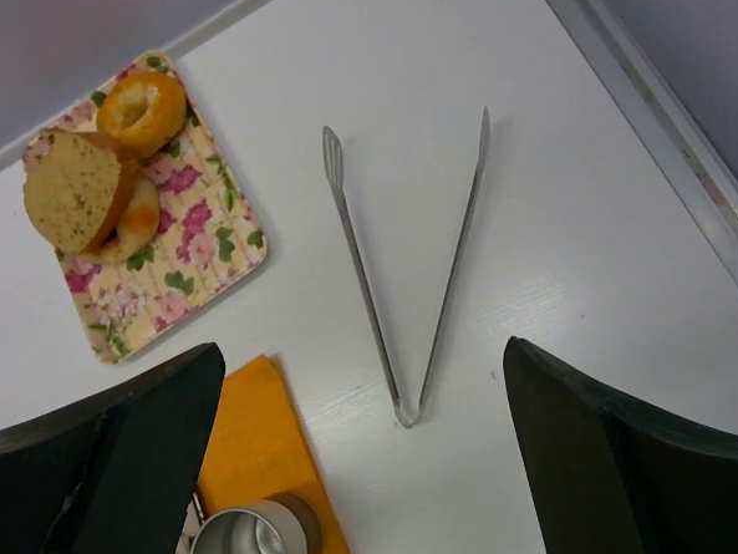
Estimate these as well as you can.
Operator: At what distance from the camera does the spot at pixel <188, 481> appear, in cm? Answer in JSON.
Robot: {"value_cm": 12.1}
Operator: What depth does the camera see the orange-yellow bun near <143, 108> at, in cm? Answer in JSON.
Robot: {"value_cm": 51.1}
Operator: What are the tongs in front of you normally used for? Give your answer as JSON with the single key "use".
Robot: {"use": "gripping and picking up food"}
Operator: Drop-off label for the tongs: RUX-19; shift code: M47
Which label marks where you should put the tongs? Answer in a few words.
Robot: Label RUX-19
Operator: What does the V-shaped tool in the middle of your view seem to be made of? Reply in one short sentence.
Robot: It seems to be made of metal.
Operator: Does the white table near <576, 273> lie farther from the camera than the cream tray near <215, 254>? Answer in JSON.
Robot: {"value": false}
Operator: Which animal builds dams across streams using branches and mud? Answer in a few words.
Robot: The beaver
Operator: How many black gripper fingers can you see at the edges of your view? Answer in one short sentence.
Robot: I can see two black gripper fingers.
